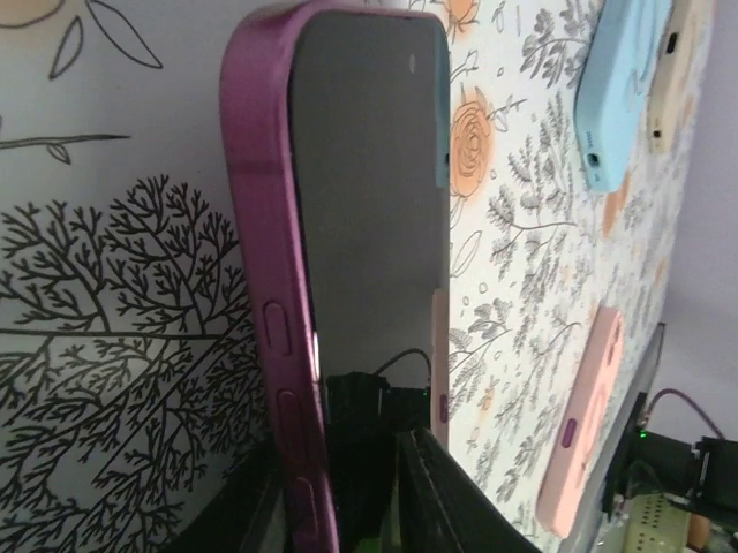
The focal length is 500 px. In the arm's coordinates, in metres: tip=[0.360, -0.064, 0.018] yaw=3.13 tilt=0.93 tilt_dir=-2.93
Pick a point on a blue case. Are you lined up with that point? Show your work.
Blue case: at (619, 66)
Where the gripper would land if lowered straight down: (351, 455)
Error right in the picture ~ 0.192 m
Error up in the picture ~ 0.088 m
Picture right, in the arm's axes = (cos(yaw), sin(yaw)) = (cos(3.13), sin(3.13)) = (-1.000, 0.012)
Picture up, in the arm's axes = (-sin(yaw), cos(yaw)) = (-0.012, -1.000)
Move = error right * picture right + error up * picture up = 0.192 * (-1.000, 0.012) + 0.088 * (-0.012, -1.000) = (-0.193, -0.086) m
Goal = tip + move = (0.360, -0.064) + (-0.193, -0.086) = (0.167, -0.150) m
Distance to move = sqrt((-0.193)**2 + (-0.086)**2) = 0.211 m
Lined up (within 0.02 m)? 0.211 >= 0.02, so no
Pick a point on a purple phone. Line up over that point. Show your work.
Purple phone: at (334, 68)
Where the gripper would land if lowered straight down: (351, 455)
Error right in the picture ~ -0.014 m
Error up in the picture ~ 0.066 m
Picture right, in the arm's axes = (cos(yaw), sin(yaw)) = (cos(3.13), sin(3.13)) = (-1.000, 0.012)
Picture up, in the arm's axes = (-sin(yaw), cos(yaw)) = (-0.012, -1.000)
Move = error right * picture right + error up * picture up = -0.014 * (-1.000, 0.012) + 0.066 * (-0.012, -1.000) = (0.013, -0.066) m
Goal = tip + move = (0.360, -0.064) + (0.013, -0.066) = (0.373, -0.130) m
Distance to move = sqrt(0.013**2 + (-0.066)**2) = 0.067 m
Lined up before the move (within 0.02 m)? 0.067 >= 0.02, so no
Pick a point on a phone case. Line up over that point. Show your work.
Phone case: at (565, 477)
Where the gripper would land if lowered straight down: (351, 455)
Error right in the picture ~ 0.215 m
Error up in the picture ~ -0.137 m
Picture right, in the arm's axes = (cos(yaw), sin(yaw)) = (cos(3.13), sin(3.13)) = (-1.000, 0.012)
Picture up, in the arm's axes = (-sin(yaw), cos(yaw)) = (-0.012, -1.000)
Move = error right * picture right + error up * picture up = 0.215 * (-1.000, 0.012) + (-0.137) * (-0.012, -1.000) = (-0.213, 0.140) m
Goal = tip + move = (0.360, -0.064) + (-0.213, 0.140) = (0.147, 0.076) m
Distance to move = sqrt((-0.213)**2 + 0.140**2) = 0.255 m
Lined up before the move (within 0.02 m)? 0.255 >= 0.02, so no
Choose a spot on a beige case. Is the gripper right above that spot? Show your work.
Beige case: at (661, 112)
Where the gripper would land if lowered straight down: (351, 455)
Error right in the picture ~ 0.375 m
Error up in the picture ~ 0.076 m
Picture right, in the arm's axes = (cos(yaw), sin(yaw)) = (cos(3.13), sin(3.13)) = (-1.000, 0.012)
Picture up, in the arm's axes = (-sin(yaw), cos(yaw)) = (-0.012, -1.000)
Move = error right * picture right + error up * picture up = 0.375 * (-1.000, 0.012) + 0.076 * (-0.012, -1.000) = (-0.376, -0.071) m
Goal = tip + move = (0.360, -0.064) + (-0.376, -0.071) = (-0.016, -0.135) m
Distance to move = sqrt((-0.376)**2 + (-0.071)**2) = 0.383 m
Lined up (within 0.02 m)? 0.383 >= 0.02, so no
